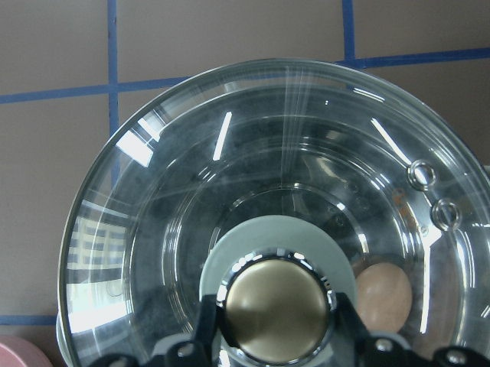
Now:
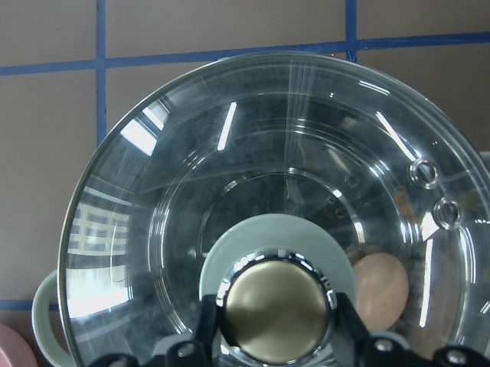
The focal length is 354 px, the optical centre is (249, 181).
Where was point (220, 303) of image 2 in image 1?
moved
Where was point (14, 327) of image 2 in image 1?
[35, 343]
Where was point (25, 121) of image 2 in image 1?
[42, 144]
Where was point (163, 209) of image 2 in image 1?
[175, 225]
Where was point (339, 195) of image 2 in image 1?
[343, 208]
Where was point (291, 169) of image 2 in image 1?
[296, 184]
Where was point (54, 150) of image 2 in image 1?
[70, 171]
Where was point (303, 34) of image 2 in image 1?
[304, 55]
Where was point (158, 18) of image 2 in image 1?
[166, 44]
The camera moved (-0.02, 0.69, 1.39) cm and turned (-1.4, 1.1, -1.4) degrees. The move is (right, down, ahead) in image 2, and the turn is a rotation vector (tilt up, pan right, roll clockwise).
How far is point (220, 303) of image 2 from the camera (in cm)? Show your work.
In image 1: it moved, so can't triangulate
Estimated depth ≈ 14.6 cm
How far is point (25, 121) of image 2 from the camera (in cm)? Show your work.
In image 1: (42, 144)
Lens distortion: small
Without the rotation = (42, 144) rotated by (1.4, -1.1, 1.4) degrees = (33, 130)
Parallax in y = 130 - 121 = 9 px, too small to triangulate
Estimated depth ≈ 35.6 cm
